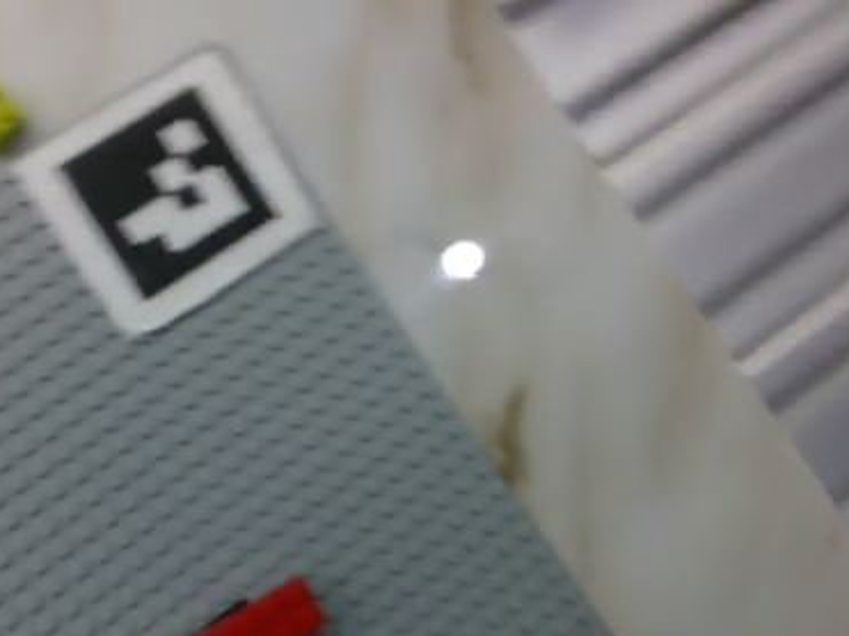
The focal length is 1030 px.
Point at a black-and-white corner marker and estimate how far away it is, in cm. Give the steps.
Location: (163, 186)
Edges: (71, 256), (268, 135)
Apparent size = √((268 − 71)² + (256 − 135)²) = 231 px
Actual size ≈ 7.2 cm
Depth = focal length × actual size ÷ apparent size = 1030 × 7.2 ÷ 231 = 32.1 cm
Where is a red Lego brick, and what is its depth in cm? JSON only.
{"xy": [280, 618], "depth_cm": 30.4}
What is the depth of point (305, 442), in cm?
32.2
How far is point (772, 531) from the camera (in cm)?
34.1
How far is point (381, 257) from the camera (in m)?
0.330
